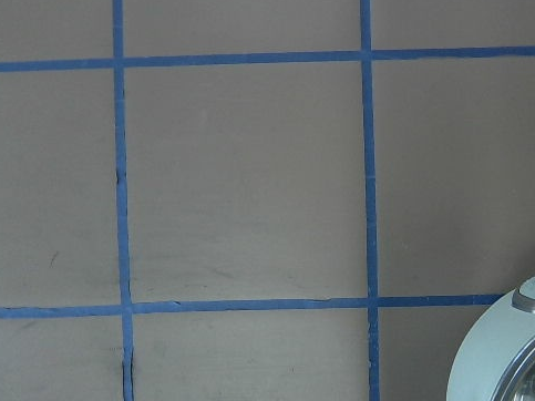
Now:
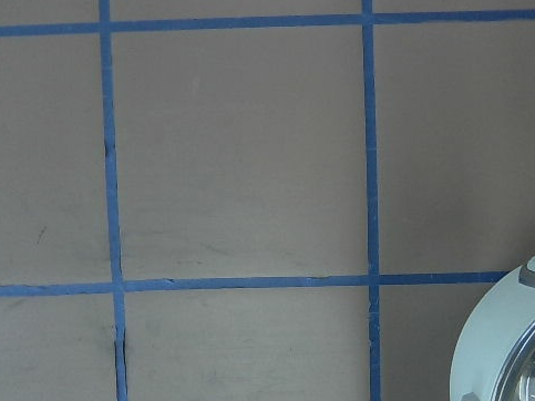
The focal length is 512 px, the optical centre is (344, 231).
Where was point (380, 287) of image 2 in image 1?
[379, 309]
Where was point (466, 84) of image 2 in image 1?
[461, 116]
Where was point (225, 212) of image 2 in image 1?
[230, 237]
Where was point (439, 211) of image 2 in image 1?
[435, 236]
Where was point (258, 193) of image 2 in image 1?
[262, 219]
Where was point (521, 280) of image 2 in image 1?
[513, 304]
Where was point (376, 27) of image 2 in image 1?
[374, 62]
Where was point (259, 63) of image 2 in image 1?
[264, 96]
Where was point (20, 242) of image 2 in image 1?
[33, 265]
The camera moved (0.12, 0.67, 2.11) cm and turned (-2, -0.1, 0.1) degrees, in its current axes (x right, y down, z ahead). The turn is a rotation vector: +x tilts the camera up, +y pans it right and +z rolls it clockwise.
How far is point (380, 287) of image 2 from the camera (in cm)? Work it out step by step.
Match in image 1: (379, 309)
Lens distortion: small
Without the rotation = (379, 309) rotated by (2, 0.1, -0.1) degrees = (380, 291)
Parallax in y = 291 − 287 = 4 px, too small to triangulate
Estimated depth ≈ 47.8 cm
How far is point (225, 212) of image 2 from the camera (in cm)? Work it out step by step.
Match in image 1: (230, 237)
Lens distortion: small
Without the rotation = (230, 237) rotated by (2, 0.1, -0.1) degrees = (231, 219)
Parallax in y = 219 − 212 = 7 px, too small to triangulate
Estimated depth ≈ 47.5 cm
